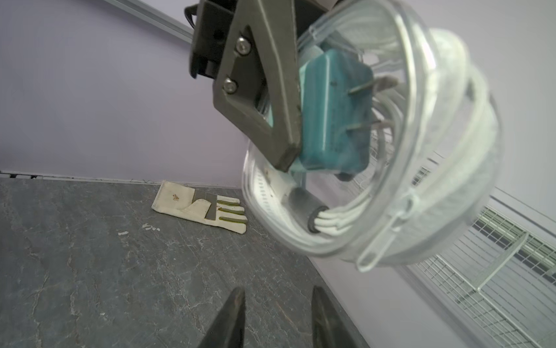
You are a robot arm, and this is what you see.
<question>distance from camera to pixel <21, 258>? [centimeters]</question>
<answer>Looks like 35.0 cm.</answer>
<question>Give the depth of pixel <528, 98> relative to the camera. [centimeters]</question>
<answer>Roughly 38.6 cm from the viewpoint.</answer>
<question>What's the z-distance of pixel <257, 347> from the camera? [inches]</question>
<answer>Somewhere near 16.3 in.</answer>
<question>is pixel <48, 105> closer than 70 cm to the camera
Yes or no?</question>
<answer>yes</answer>
